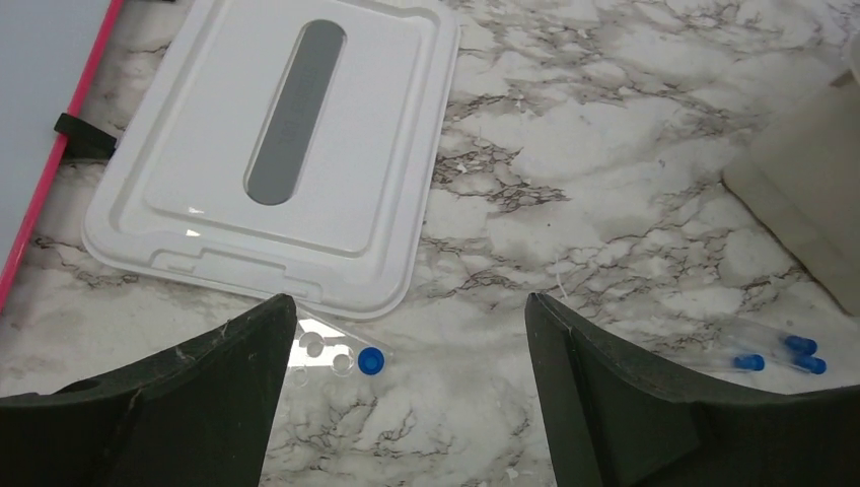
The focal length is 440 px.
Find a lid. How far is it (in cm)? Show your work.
Pixel: (261, 198)
Endpoints: (141, 105), (432, 167)
Size in the image = √((432 - 141)² + (167 - 105)²) = 298 px
Real size ≈ 21.0 cm
Distance from the camera = focal length · real size / size in the image = 440 · 21.0 / 298 = 31.0 cm
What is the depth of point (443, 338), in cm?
30.4
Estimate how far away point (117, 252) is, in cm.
27.1
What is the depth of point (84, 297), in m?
0.274
